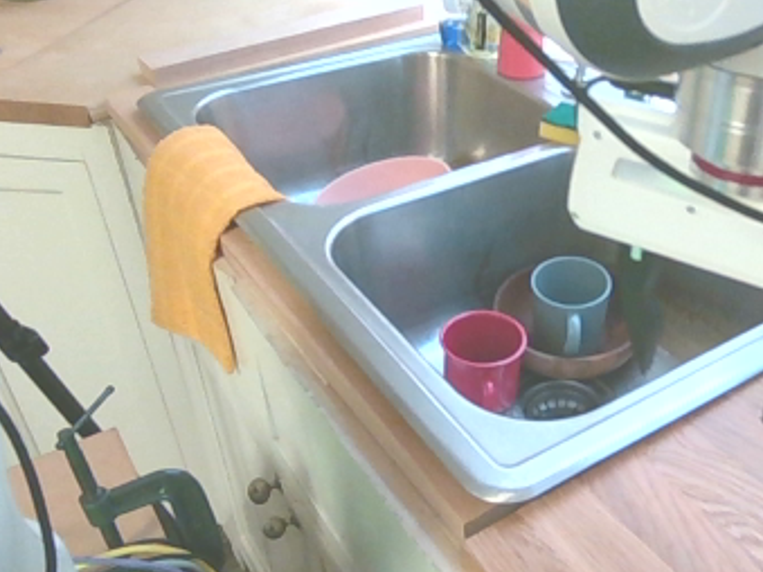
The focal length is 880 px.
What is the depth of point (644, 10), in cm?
33.1
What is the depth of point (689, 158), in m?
0.46
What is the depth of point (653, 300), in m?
0.53
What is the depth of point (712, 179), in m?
0.47
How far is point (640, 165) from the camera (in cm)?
48.5
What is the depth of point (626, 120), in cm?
47.5
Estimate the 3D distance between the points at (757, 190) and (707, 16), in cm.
13.5
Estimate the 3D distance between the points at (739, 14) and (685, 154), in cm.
12.5
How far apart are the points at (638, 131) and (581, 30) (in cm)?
14.0
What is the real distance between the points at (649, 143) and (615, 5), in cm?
15.0
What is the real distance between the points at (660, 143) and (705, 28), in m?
0.13
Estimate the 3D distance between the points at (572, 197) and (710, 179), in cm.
8.7
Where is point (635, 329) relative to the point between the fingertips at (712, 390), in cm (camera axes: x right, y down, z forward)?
-4.9, -3.8, -0.4
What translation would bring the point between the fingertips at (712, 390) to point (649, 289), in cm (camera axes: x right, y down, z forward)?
-4.3, -6.3, -2.5
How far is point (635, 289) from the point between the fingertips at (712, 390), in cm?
8.4
